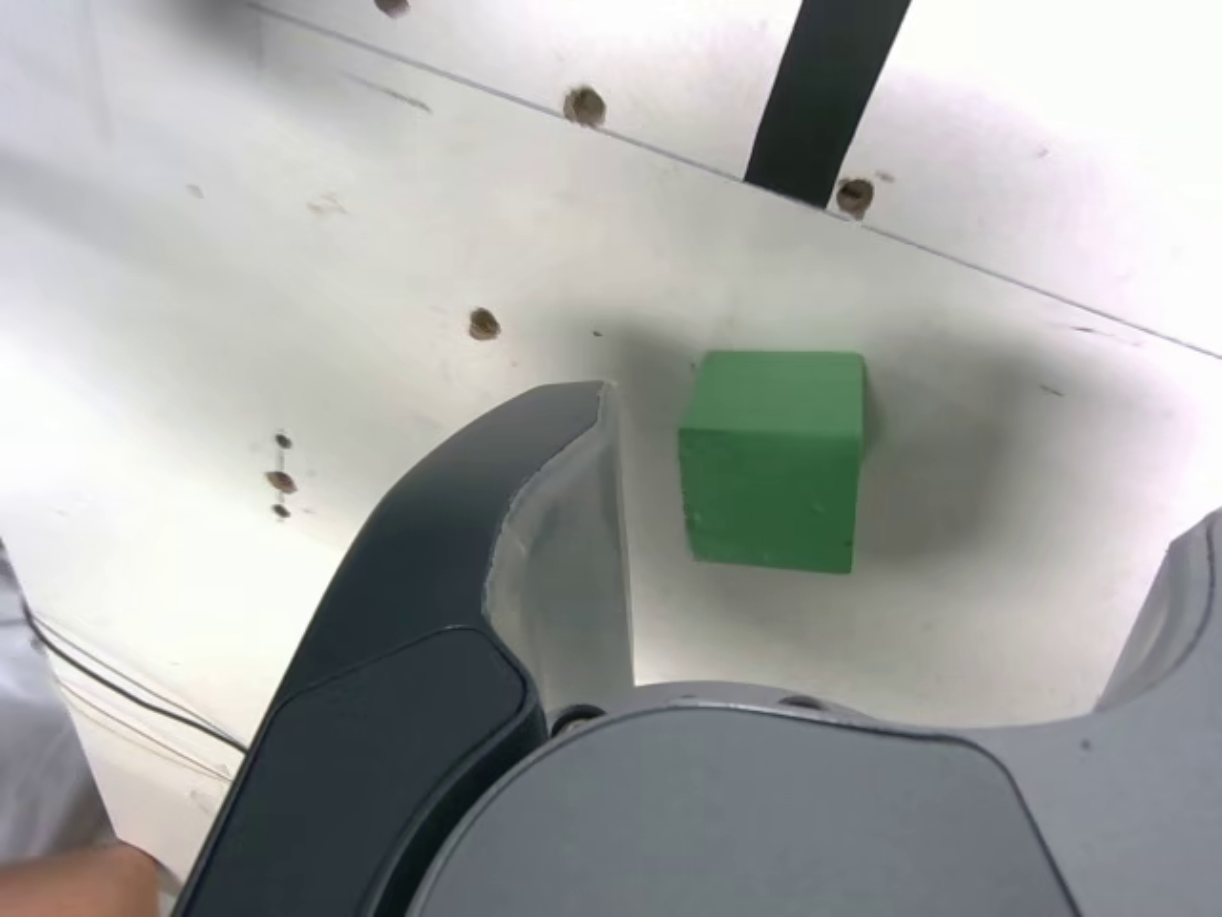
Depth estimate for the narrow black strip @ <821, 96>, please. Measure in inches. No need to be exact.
About 6 inches.

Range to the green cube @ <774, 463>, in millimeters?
About 165 millimeters.

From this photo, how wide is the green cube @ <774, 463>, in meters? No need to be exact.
About 0.04 meters.

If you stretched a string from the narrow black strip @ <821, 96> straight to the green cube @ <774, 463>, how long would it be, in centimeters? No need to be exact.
About 8 centimeters.

